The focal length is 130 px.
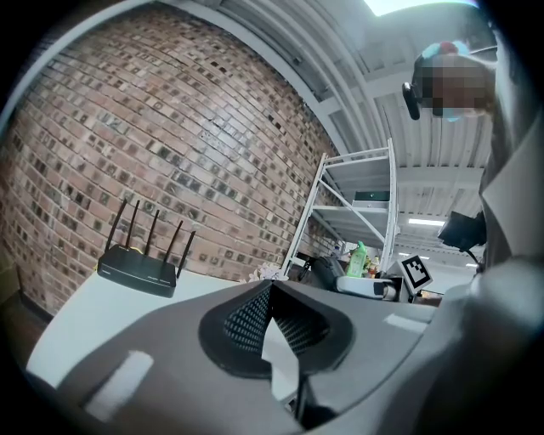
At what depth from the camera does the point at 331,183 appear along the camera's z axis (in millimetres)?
1206

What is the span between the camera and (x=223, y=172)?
0.613 meters

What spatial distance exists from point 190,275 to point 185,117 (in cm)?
75.5

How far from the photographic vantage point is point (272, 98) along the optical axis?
746 mm

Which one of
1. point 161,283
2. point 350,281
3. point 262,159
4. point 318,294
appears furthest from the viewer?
point 262,159

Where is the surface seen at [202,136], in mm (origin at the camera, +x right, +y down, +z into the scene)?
(-336, -394, 527)

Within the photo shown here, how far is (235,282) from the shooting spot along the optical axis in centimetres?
68.1

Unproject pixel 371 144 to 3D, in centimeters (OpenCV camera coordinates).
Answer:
(122.4, -88.1, 122.0)

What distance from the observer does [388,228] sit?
0.497m

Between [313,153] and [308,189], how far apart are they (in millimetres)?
346

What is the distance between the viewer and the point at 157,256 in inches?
17.57

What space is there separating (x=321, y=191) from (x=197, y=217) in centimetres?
105.4

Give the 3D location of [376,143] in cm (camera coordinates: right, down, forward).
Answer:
(130.5, -90.7, 119.0)

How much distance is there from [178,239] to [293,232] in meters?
0.744

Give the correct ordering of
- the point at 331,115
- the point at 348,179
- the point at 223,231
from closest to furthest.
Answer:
the point at 223,231 → the point at 348,179 → the point at 331,115

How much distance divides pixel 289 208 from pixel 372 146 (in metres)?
1.426

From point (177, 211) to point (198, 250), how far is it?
0.206 meters

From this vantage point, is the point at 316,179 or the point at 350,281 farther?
the point at 316,179

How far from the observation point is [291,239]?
942 millimetres

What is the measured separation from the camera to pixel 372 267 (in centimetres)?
77.9

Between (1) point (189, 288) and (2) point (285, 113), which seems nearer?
(1) point (189, 288)

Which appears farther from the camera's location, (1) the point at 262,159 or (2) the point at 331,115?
(2) the point at 331,115

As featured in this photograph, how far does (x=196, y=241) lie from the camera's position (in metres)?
0.556
